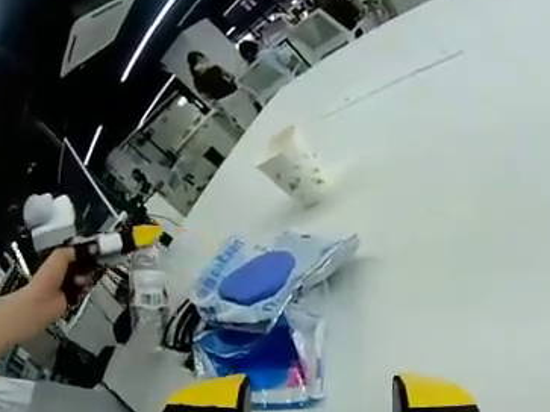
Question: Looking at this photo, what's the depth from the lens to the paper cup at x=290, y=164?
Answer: 34.2 cm.

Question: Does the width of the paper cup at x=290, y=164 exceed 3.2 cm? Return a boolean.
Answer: True

